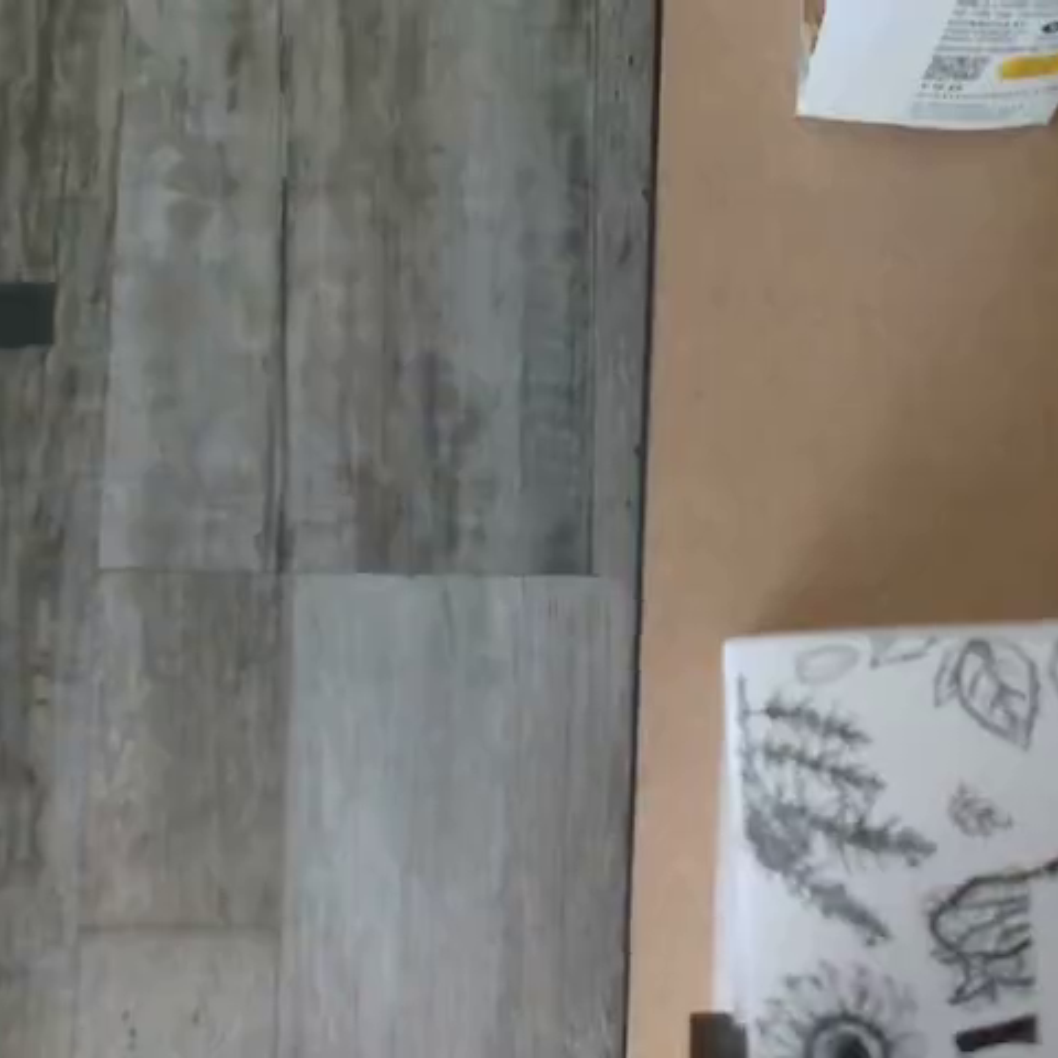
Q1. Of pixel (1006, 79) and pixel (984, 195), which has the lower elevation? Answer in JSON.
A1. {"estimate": "pixel (984, 195)"}

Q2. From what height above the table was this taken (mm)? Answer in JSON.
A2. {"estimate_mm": 299}

